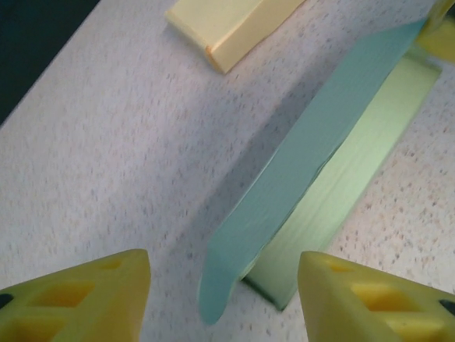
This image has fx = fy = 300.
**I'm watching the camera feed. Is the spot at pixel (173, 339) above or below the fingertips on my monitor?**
The spot at pixel (173, 339) appears below the fingertips in the shot.

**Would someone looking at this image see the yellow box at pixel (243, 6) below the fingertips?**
Nope.

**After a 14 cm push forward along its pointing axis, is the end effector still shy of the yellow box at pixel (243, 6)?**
yep

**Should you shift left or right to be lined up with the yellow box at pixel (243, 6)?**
I'm going with right.

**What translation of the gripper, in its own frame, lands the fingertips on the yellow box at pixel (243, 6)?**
You'd move 1.8 cm to the right, 6.6 cm up and 28.8 cm forward.

